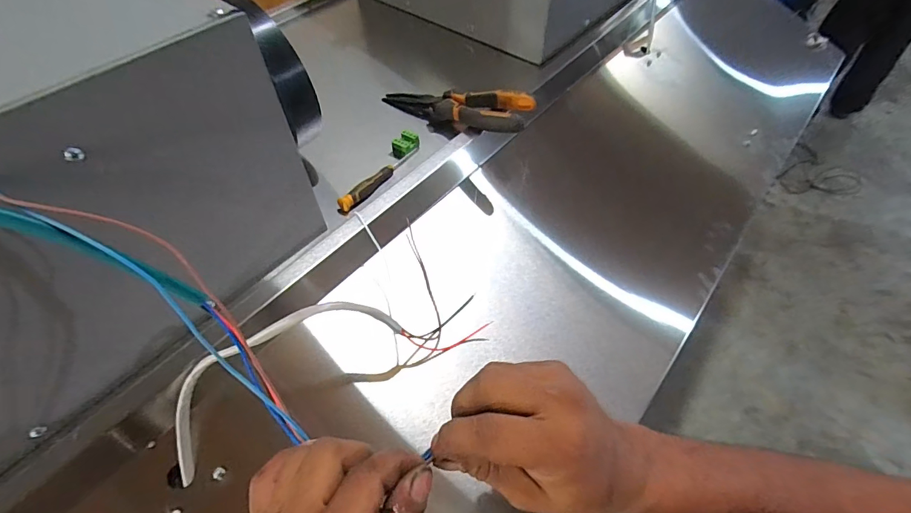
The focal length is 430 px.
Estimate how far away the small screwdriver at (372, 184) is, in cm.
49.0
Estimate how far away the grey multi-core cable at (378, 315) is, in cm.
38.6
